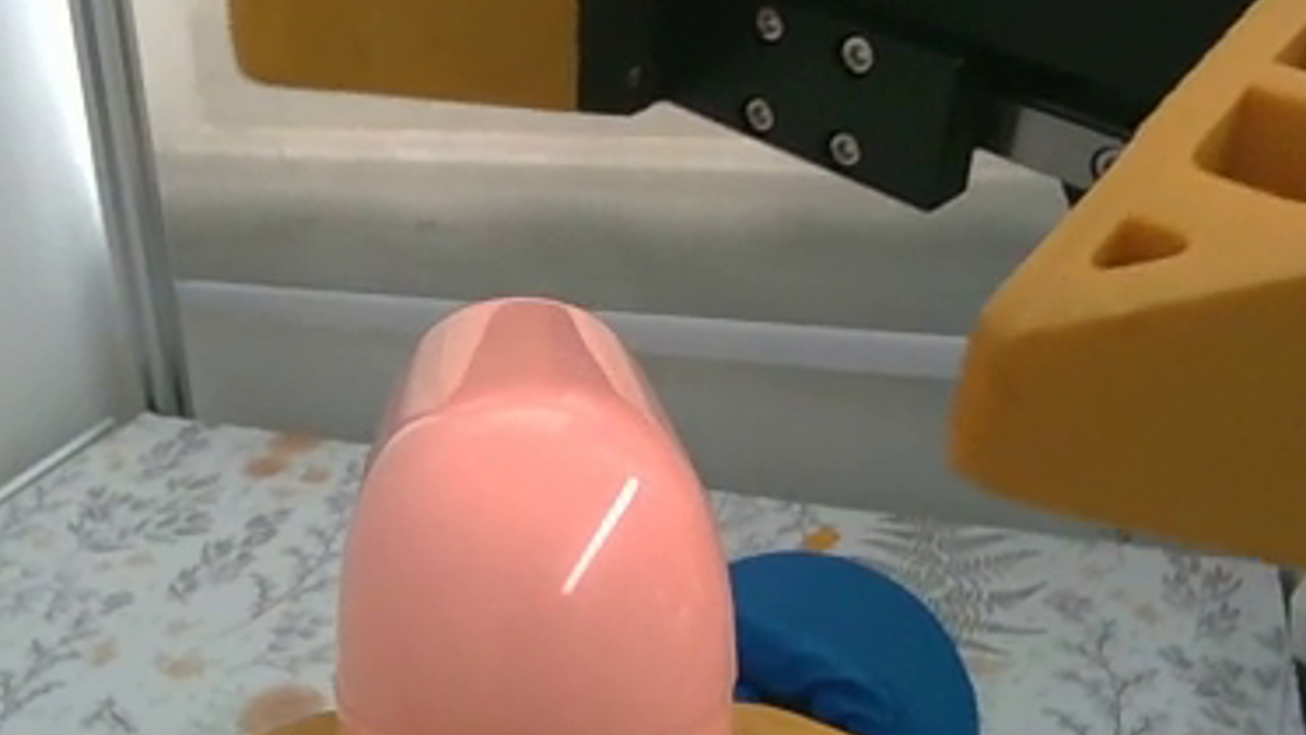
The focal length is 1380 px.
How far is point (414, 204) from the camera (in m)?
0.959
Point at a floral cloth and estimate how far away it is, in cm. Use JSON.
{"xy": [131, 617], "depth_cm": 71.5}
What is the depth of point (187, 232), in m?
1.040
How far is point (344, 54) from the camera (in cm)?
17.4
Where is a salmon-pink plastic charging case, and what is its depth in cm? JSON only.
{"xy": [537, 617], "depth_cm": 6.4}
